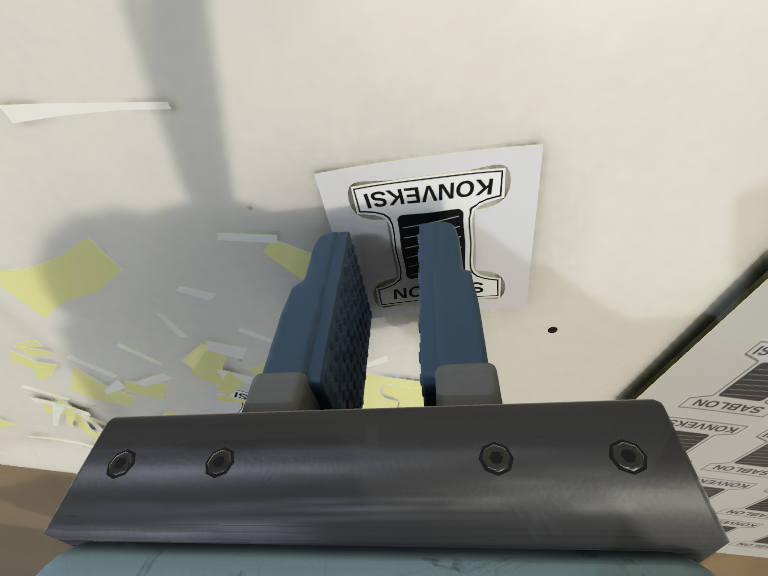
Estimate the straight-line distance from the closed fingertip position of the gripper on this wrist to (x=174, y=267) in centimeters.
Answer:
7.9

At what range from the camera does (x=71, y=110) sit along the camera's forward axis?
108 mm

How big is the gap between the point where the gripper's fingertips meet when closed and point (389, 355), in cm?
5.4

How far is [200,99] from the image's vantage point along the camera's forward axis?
10.4 cm

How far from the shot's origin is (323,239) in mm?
117

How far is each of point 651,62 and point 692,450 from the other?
0.689 ft

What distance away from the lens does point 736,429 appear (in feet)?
0.648

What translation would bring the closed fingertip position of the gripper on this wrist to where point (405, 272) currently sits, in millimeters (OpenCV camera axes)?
(4, -1, 9)

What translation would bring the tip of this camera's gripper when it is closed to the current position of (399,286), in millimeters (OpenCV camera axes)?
(3, 4, 13)

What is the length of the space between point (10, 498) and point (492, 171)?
92.5 cm

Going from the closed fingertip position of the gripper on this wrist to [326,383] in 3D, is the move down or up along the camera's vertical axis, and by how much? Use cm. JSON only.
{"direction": "down", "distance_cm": 2.5}

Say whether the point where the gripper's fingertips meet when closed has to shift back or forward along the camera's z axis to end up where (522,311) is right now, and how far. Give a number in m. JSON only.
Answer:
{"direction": "forward", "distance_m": 0.020}

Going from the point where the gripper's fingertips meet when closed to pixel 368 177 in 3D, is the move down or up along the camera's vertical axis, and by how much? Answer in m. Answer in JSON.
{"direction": "up", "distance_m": 0.027}

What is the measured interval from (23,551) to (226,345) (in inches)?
47.73

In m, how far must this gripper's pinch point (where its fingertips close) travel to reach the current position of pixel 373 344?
0.048

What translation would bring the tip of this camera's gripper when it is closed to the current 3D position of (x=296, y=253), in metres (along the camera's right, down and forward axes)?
(-0.033, -0.007, 0.006)

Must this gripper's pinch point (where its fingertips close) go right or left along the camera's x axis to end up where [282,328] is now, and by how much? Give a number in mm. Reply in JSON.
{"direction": "left", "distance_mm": 26}

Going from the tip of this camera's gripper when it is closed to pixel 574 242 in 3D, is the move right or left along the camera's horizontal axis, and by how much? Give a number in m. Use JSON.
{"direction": "right", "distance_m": 0.057}

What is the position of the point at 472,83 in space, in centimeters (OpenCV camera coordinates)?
(2.1, -4.9, 9.8)

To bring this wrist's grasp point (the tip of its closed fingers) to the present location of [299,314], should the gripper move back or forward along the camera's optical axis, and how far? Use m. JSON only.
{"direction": "back", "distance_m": 0.035}
